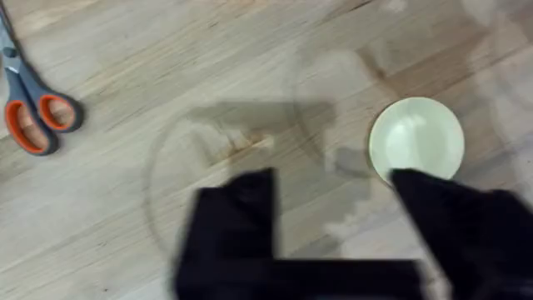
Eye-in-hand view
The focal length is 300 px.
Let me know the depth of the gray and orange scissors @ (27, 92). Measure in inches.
13.5 inches.
